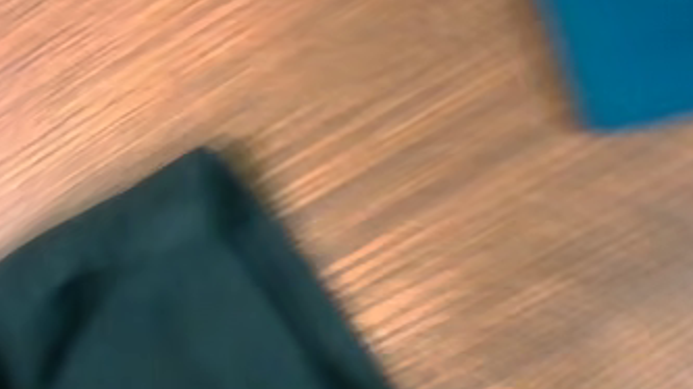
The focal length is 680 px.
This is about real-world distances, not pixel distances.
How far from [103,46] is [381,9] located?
72mm

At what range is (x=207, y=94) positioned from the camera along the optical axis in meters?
0.169

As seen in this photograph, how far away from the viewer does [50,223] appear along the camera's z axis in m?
0.170

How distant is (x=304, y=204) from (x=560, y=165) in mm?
60

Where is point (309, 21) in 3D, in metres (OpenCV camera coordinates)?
(-0.009, -0.043, 0.169)

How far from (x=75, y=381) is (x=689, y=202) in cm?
14.8

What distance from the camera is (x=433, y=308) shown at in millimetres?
152

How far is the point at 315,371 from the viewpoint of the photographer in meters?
0.153

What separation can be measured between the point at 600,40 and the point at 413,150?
4.9cm

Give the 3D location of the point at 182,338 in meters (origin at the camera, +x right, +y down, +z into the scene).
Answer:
(-0.038, 0.034, 0.160)

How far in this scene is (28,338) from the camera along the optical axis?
0.543 feet

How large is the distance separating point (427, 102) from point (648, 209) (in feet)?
0.183

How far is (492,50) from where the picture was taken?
0.160 m

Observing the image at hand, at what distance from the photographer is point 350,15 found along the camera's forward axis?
0.549 feet

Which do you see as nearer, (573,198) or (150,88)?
(573,198)

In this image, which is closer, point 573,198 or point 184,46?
point 573,198

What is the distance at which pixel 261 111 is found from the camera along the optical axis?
0.167 m

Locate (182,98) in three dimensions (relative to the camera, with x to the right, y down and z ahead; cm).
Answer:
(-4.1, -2.4, 17.0)

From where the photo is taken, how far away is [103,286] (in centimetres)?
16.5

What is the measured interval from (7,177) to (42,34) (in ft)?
0.127
